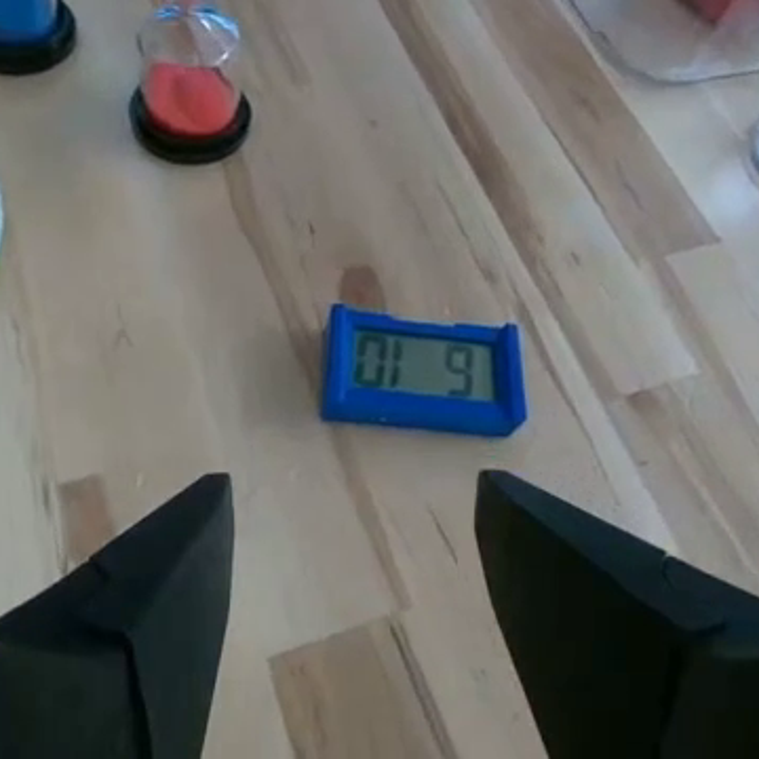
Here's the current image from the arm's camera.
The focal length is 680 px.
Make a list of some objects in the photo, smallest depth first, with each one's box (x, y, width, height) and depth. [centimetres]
blue digital timer: [320, 304, 207, 132], 21.4 cm
red sand hourglass: [131, 0, 120, 164], 24.5 cm

